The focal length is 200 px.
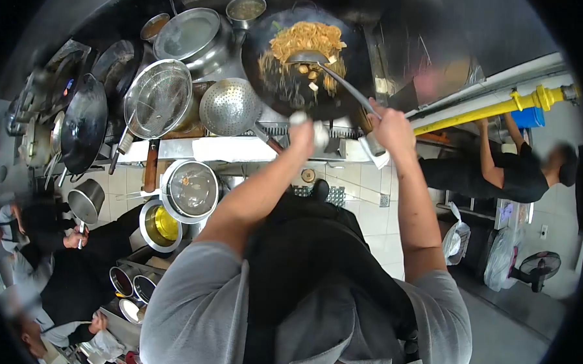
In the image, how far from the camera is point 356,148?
2.328 ft

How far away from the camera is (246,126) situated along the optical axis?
711mm

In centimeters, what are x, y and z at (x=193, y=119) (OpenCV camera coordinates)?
(-35.1, -22.9, 63.0)

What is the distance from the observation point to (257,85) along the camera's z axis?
0.561 metres

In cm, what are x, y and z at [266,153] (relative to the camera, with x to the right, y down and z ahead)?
(-9.1, -10.5, 72.3)

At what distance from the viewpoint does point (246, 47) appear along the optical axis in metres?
0.558

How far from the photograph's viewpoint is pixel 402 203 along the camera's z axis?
0.386 m

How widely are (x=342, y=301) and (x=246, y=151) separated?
0.592 metres

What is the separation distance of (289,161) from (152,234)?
2.629 feet

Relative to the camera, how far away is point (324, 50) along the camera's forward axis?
0.584m

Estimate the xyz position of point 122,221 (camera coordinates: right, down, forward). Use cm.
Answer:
(-105.3, 23.4, 89.5)

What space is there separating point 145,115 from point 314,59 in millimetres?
585

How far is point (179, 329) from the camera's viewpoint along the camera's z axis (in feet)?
0.432

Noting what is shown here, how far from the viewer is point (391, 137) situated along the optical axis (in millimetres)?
354

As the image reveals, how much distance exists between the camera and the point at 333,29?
0.479m

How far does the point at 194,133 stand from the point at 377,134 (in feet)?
2.181

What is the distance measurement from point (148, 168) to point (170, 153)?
20.6cm
